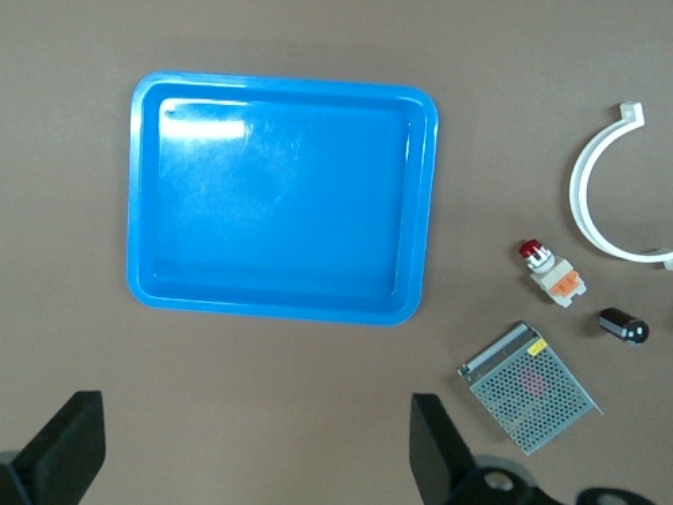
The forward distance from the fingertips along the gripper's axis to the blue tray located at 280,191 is 44.5 centimeters.
